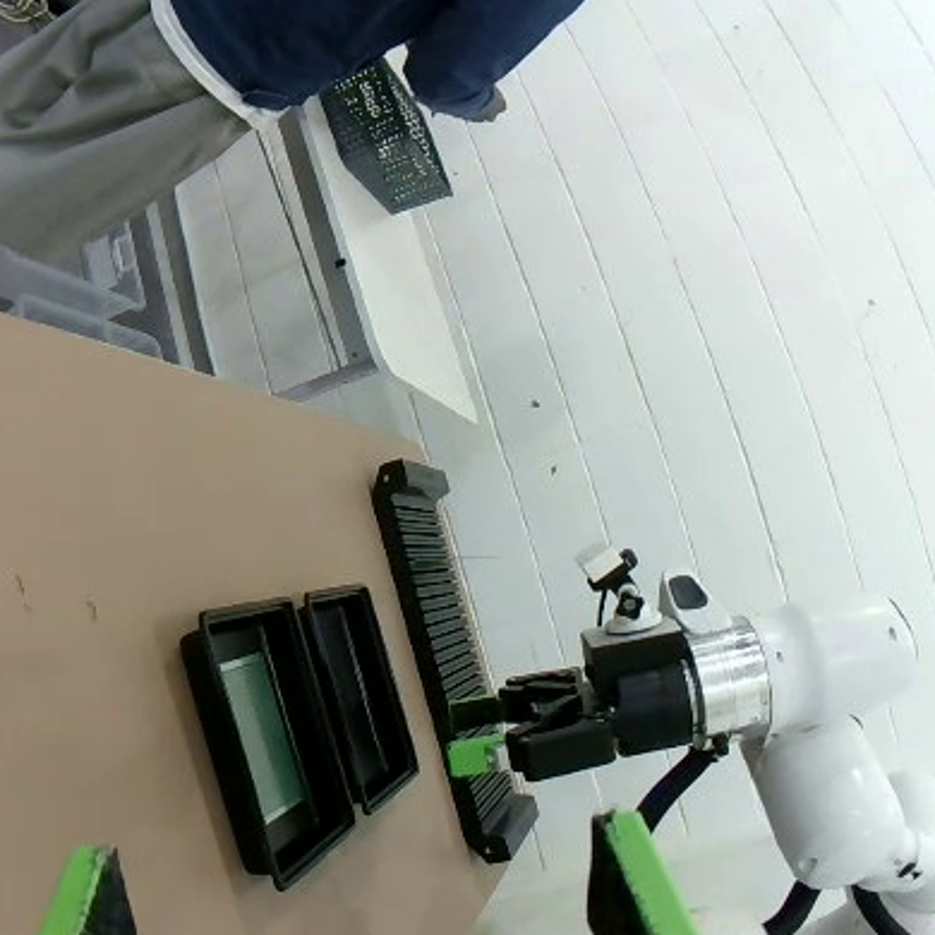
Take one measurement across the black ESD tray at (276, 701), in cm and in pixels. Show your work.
Actual span ≈ 18.9 cm
Edges: (232, 610), (308, 867)
Span in the image = √((308 − 232)² + (867 − 610)²) = 268 px
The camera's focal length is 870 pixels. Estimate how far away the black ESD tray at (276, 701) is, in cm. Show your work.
Depth = focal length × actual span / span in the image = 870 × 18.9 / 268 = 61.4 cm
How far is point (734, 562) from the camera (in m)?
1.909
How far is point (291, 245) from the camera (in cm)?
239.4
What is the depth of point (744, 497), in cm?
189.6
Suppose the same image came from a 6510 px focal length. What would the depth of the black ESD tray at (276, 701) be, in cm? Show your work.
Depth = focal length × actual span / span in the image = 6510 × 18.9 / 268 = 459.1 cm
